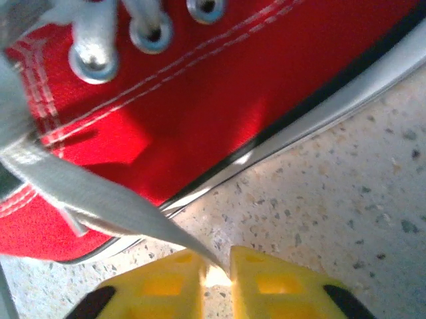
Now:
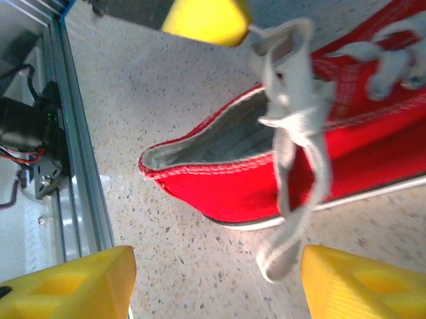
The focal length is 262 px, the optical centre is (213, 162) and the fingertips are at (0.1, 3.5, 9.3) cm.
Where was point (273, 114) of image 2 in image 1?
out of view
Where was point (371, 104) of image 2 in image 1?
[99, 90]
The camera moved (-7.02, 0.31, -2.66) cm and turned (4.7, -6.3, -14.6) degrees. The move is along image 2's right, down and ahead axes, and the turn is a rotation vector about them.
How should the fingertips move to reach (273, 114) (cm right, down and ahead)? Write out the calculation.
Match in image 1: out of view, so can't triangulate
Depth by eye ≈ 9.4 cm
Right of the camera = (x - centre x) * depth / focal length = (273 - 213) * 9.4 / 262 = 2.2 cm
Down from the camera = (y - centre y) * depth / focal length = (114 - 162) * 9.4 / 262 = -1.7 cm
From the fingertips = (right, down, depth) - fingertips = (2.2, -1.7, 9.4) - (0.1, 3.5, 9.3) = (2.1, -5.2, 0.1) cm
Between the fingers? no
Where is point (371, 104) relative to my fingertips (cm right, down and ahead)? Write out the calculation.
Match in image 1: (99, 90)
Lens distortion: small
Without the rotation = (99, 90) rotated by (-4.7, 6.3, 14.6) degrees = (151, 93)
Shift in x = 151 - 371 = -220 px
Pixels from centre = 151 - 213 = -62 px
Depth = (focal length * move right - pixels from centre * move ahead) / shift = (262 * (-7.02) - (-62) * (-2.66)) / (-220) = (-1839.24 - 164.92) / (-220) = -2004.16 / (-220) = 9.1 cm
Right of the camera = (x - centre x) * depth / focal length = (371 - 213) * 9.1 / 262 = 5.5 cm
Down from the camera = (y - centre y) * depth / focal length = (104 - 162) * 9.1 / 262 = -2.0 cm
From the fingertips = (right, down, depth) - fingertips = (5.5, -2.0, 9.1) - (0.1, 3.5, 9.3) = (5.4, -5.5, -0.2) cm
Between the fingers? no
